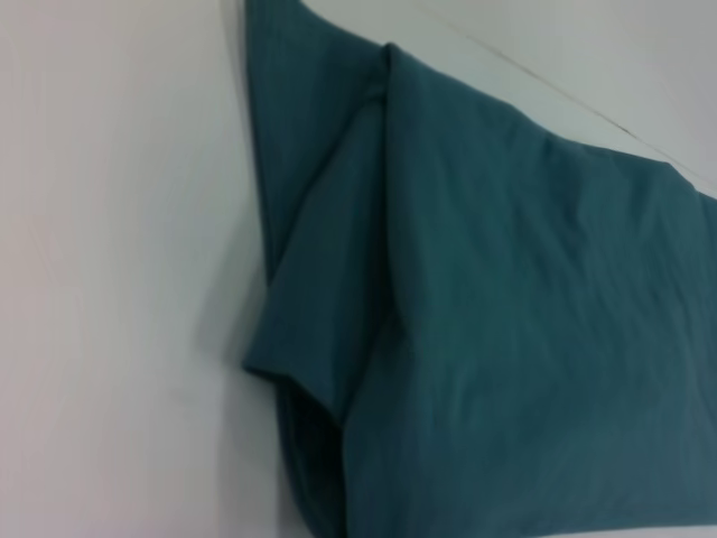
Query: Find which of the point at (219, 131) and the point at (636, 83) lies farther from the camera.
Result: the point at (636, 83)
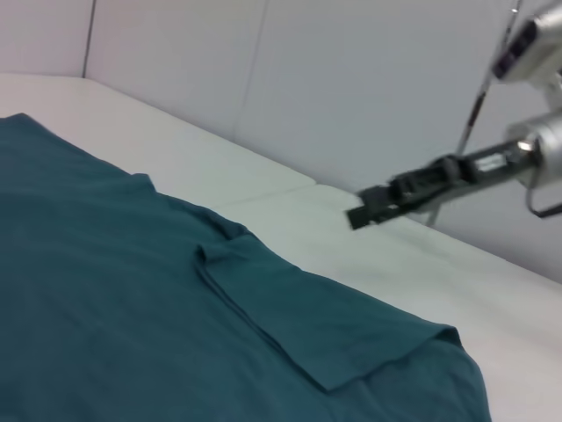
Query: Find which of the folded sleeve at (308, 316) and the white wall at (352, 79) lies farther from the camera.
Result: the white wall
